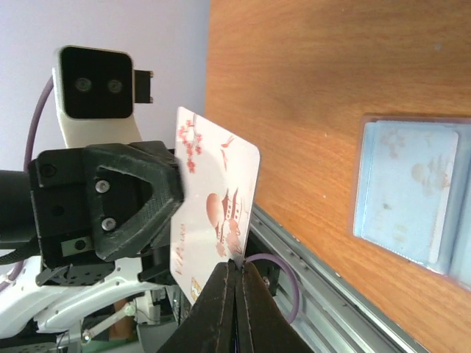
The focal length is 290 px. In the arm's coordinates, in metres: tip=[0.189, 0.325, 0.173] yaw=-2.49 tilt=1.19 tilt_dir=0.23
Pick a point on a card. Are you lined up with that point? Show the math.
Card: at (217, 198)
Where the gripper would land if lowered vertically: right of the picture
Error right in the picture ≈ -0.007 m
Error up in the picture ≈ 0.025 m
Picture right, in the arm's axes = (cos(yaw), sin(yaw)) = (cos(-2.49), sin(-2.49)) = (-0.795, -0.606)
Picture up, in the arm's axes = (-sin(yaw), cos(yaw)) = (0.606, -0.795)
Move = error right · picture right + error up · picture up = -0.007 · (-0.795, -0.606) + 0.025 · (0.606, -0.795) = (0.021, -0.016) m
Target = tip + move = (0.189, 0.325) + (0.021, -0.016) = (0.210, 0.309) m
Distance to move = √(0.021² + (-0.016)²) = 0.026 m
Lined up (within 0.02 m)? 0.026 ≥ 0.02, so no
